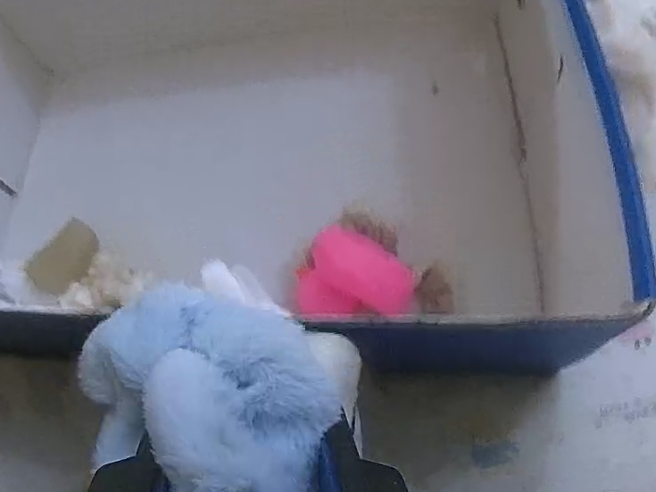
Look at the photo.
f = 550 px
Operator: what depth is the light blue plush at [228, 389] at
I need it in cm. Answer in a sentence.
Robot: From where the picture was taken, the light blue plush at [228, 389] is about 11.0 cm away.
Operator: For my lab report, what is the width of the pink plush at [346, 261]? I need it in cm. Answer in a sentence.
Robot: The estimated width of the pink plush at [346, 261] is 2.6 cm.
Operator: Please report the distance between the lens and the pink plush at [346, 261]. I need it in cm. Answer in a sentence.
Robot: The pink plush at [346, 261] appears at a camera distance of 22.7 cm.
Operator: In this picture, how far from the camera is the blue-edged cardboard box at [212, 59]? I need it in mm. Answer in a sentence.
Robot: The depth of the blue-edged cardboard box at [212, 59] is 345 mm.
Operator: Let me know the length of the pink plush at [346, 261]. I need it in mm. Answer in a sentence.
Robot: The estimate for the length of the pink plush at [346, 261] is 49 mm.
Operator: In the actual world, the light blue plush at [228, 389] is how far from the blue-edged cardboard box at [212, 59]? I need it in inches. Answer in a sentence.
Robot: In the real scene, the light blue plush at [228, 389] and the blue-edged cardboard box at [212, 59] are separated by 11.5 in, point to point.
